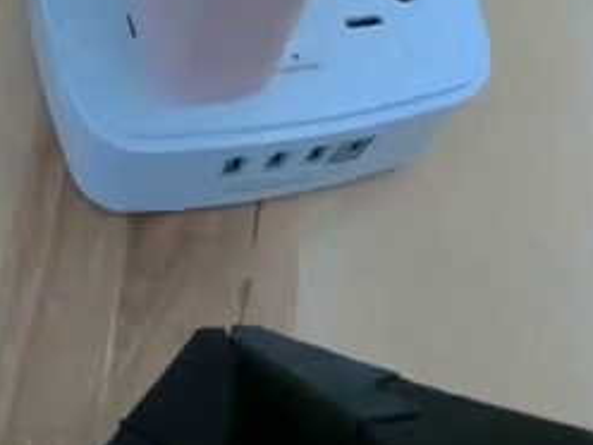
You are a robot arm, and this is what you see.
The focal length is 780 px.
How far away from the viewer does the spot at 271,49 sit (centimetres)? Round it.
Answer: 15 cm
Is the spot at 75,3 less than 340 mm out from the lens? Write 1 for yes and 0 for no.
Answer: 1
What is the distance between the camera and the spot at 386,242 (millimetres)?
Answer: 210 mm
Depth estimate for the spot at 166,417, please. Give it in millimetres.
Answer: 73 mm
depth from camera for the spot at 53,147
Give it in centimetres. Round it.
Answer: 19 cm
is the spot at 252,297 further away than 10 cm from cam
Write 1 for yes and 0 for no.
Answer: 1
